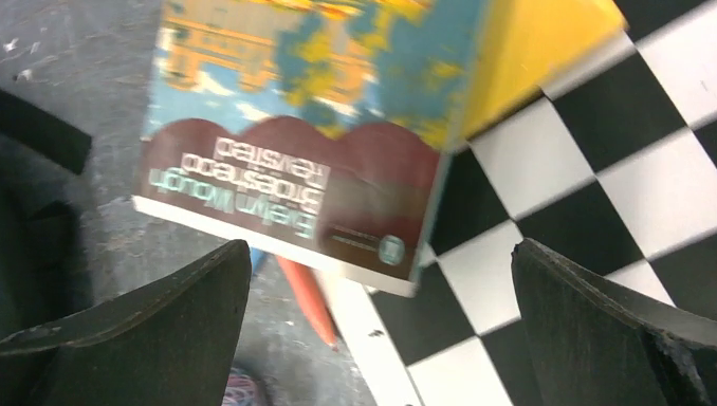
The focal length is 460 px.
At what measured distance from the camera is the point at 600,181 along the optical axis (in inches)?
6.86

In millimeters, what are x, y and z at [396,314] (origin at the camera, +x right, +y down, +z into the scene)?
(17, 50, 207)

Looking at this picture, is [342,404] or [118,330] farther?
[342,404]

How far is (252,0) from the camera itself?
0.593ft

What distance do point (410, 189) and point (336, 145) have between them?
33 mm

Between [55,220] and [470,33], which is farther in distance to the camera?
[55,220]

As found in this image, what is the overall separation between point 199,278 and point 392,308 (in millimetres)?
115

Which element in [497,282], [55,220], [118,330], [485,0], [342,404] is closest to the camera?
[118,330]

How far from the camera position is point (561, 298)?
0.107m

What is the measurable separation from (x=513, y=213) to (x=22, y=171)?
0.300 meters

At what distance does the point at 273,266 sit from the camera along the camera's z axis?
0.232 meters

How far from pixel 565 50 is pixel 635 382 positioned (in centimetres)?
13.1

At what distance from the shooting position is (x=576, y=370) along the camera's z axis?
0.323 ft

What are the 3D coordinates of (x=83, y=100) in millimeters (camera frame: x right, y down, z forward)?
(-164, -61, 281)

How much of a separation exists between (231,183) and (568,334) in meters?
0.139

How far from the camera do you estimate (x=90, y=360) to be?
0.071 metres

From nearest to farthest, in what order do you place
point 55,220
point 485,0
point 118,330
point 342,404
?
1. point 118,330
2. point 485,0
3. point 342,404
4. point 55,220

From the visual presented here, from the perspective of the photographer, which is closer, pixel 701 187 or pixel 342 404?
pixel 701 187

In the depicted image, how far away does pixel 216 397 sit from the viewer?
0.121 metres

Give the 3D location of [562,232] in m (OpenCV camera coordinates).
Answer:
(0.082, 0.012, 0.180)

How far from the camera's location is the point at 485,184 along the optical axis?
19.1 centimetres

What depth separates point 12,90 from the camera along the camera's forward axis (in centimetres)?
30.4

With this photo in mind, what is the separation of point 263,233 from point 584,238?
0.128m
